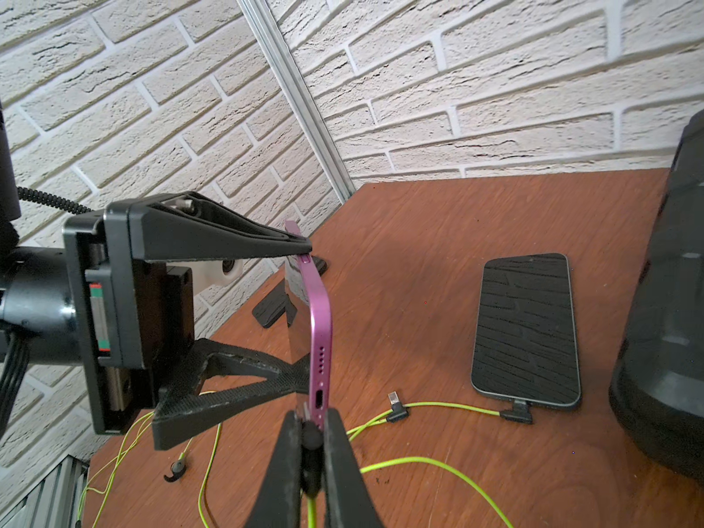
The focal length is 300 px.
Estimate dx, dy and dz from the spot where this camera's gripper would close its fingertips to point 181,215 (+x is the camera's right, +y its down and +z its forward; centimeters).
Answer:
(-6.0, -6.8, 2.2)

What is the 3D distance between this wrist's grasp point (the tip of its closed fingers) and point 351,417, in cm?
21.0

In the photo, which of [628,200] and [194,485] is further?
[628,200]

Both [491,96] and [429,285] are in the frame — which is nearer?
[429,285]

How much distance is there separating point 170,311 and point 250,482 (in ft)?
0.690

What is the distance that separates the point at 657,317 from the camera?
0.175m

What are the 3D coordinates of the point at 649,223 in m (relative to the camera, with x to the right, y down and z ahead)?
(0.266, -0.035, 0.307)

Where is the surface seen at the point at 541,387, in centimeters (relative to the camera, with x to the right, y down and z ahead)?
(13.4, 8.3, 23.5)

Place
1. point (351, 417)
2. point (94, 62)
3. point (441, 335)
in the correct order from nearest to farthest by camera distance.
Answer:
point (351, 417) < point (441, 335) < point (94, 62)

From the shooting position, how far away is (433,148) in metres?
0.521

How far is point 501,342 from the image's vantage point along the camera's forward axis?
27.3 cm

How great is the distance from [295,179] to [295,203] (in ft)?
0.160

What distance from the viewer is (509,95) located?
40.1cm

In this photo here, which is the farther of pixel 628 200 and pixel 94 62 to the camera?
pixel 94 62

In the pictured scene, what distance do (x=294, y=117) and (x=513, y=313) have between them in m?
0.560

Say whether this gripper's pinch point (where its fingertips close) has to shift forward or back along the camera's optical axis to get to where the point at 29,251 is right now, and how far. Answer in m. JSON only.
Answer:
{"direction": "forward", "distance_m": 0.031}

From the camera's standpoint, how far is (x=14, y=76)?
0.348 metres

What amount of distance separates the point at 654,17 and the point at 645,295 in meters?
0.253

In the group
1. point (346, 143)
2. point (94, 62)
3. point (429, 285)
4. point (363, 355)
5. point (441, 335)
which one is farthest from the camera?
point (346, 143)

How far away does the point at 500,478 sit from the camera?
0.697ft

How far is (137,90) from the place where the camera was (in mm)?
444

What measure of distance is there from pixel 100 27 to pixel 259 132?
0.282 m

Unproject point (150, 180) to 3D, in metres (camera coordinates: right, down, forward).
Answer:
(-0.351, -0.136, 0.472)

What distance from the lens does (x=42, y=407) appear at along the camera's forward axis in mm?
418

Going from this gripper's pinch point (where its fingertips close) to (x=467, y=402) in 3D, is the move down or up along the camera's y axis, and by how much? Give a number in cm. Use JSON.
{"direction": "down", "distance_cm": 5.4}

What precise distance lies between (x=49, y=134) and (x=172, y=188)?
177 millimetres

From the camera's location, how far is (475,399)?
254 millimetres
